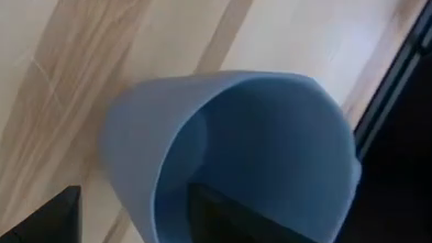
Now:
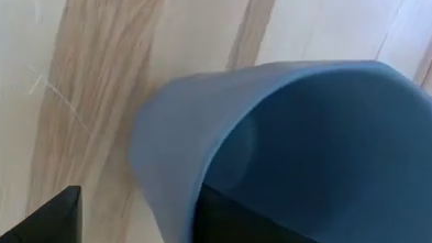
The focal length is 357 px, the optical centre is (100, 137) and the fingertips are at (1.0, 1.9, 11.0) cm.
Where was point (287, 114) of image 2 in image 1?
[238, 114]
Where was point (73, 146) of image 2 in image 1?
[45, 121]
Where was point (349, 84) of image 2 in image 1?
[281, 91]
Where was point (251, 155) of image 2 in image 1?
[204, 148]
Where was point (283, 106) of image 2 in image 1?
[230, 105]
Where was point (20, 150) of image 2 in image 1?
out of view
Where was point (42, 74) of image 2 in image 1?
[29, 50]
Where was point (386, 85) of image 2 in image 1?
[314, 93]
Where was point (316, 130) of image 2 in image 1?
[258, 130]
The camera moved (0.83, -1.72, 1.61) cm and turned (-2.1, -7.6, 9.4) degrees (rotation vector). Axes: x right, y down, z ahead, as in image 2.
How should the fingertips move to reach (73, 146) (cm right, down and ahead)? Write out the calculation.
Match in image 1: (45, 121)
Lens distortion: small
Corrected for the turn = (45, 121) rotated by (2.1, 7.6, -9.4) degrees = (90, 113)
Disparity in y = 113 − 146 = -33 px
Pixels from centre = 113 − 137 = -24 px
Depth = (focal length × move down − pixels from centre × move ahead) / disparity = (357 × (-1.72) − (-24) × 1.61) / (-33) = (-614.04 − (-38.64)) / (-33) = -575.4 / (-33) = 17.4 cm
Right of the camera = (x − centre x) × depth / focal length = (73 − 100) × 17.4 / 357 = -1.3 cm
Down from the camera = (y − centre y) × depth / focal length = (146 − 137) × 17.4 / 357 = 0.4 cm
Offset = (right, down, depth) − fingertips = (-1.3, 0.4, 17.4) − (1.0, 1.9, 11.0) = (-2.3, -1.5, 6.4) cm
Between the fingers? no
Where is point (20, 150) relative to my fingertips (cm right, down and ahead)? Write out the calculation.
Match in image 1: out of view, so can't triangulate
Estimated depth ≈ 17.5 cm
Right of the camera = (x − centre x) × depth / focal length = (20 − 100) × 17.5 / 357 = -3.9 cm
Down from the camera = (y − centre y) × depth / focal length = (150 − 137) × 17.5 / 357 = 0.6 cm
Offset = (right, down, depth) − fingertips = (-3.9, 0.6, 17.5) − (1.0, 1.9, 11.0) = (-4.9, -1.3, 6.5) cm
Between the fingers? no
